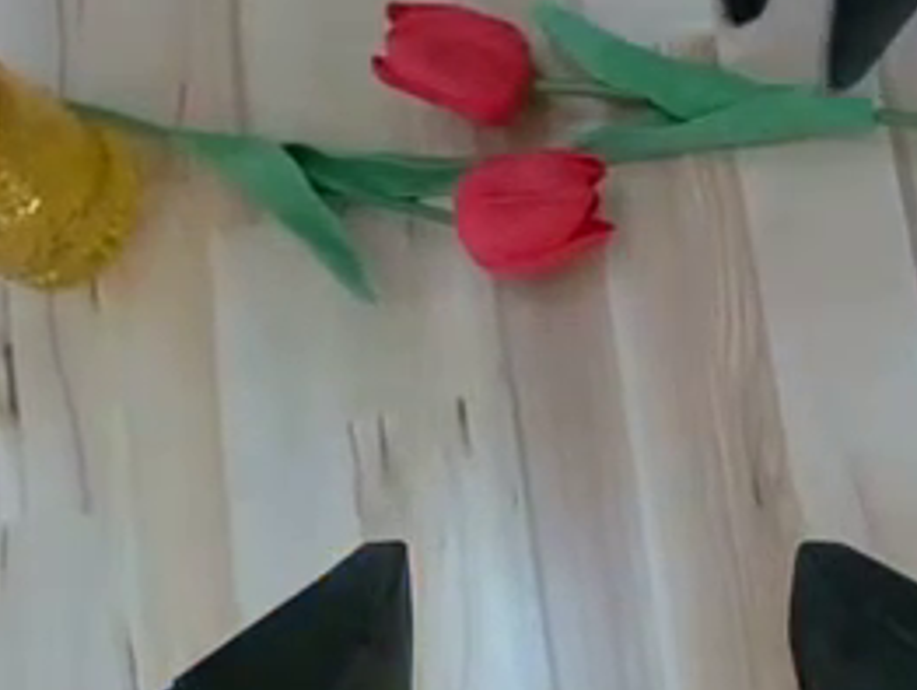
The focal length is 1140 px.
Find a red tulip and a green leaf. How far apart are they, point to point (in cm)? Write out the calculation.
Red tulip: pixel (460, 57), depth ~ 33.8 cm
Green leaf: pixel (785, 113), depth ~ 33.0 cm
Offset across the image ~ 9.7 cm
Depth offset = 33.8 - 33.0 = 0.8 cm
Distance = sqrt(offset across the image**2 + depth offset**2) = sqrt(9.7**2 + 0.8**2) = 9.7 cm
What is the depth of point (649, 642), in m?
0.325
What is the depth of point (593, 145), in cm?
34.7
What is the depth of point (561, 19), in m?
0.349
